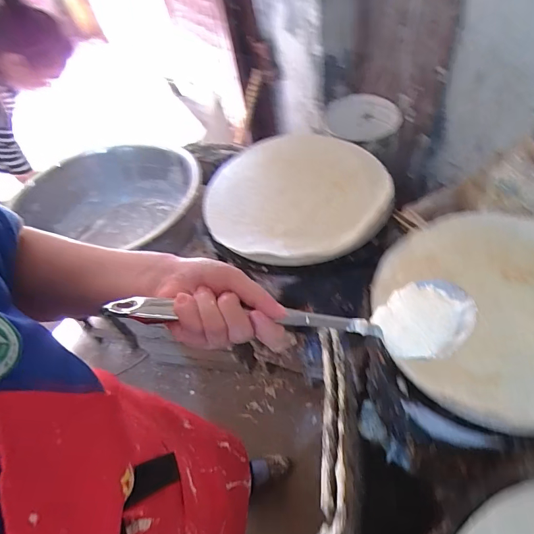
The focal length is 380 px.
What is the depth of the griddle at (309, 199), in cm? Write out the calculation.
Edges: (202, 199), (394, 199)
Physical size ≈ 39.1 cm
Apparent size = 394 - 202 = 192 px
Distance from the camera = focal length × physical size / apparent size = 380 × 39.1 / 192 = 77.4 cm
